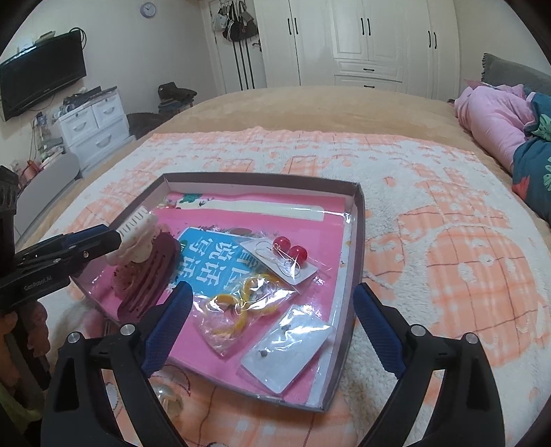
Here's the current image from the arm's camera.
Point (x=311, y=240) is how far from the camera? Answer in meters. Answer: 0.226 m
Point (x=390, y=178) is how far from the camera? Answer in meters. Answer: 0.293 m
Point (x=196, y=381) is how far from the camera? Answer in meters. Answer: 0.129 m
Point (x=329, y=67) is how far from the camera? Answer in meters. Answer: 1.888 m
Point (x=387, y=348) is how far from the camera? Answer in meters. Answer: 0.069 m
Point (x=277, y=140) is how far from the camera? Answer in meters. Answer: 0.433 m
